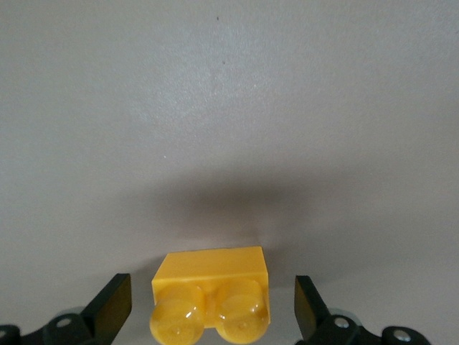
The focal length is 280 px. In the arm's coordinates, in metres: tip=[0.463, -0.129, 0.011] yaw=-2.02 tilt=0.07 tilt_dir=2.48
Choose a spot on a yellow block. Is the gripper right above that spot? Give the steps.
Yellow block: at (211, 302)
Going straight down, the gripper lands at: (214, 280)
Offset right in the image ≈ 0.000 m
Offset up in the image ≈ 0.000 m
Image right, in the arm's axes = (cos(yaw), sin(yaw)) = (cos(-2.02), sin(-2.02)) = (-0.434, -0.901)
Image up, in the arm's axes = (-sin(yaw), cos(yaw)) = (0.901, -0.434)
Move = offset right · image right + offset up · image up = 0.000 · (-0.434, -0.901) + 0.000 · (0.901, -0.434) = (0.000, 0.000) m
Target = tip + move = (0.463, -0.129) + (0.000, 0.000) = (0.463, -0.129) m
Length of the move = √(0.000² + 0.000²) = 0.000 m
Lined up (within 0.02 m)? 0.000 < 0.02, so yes
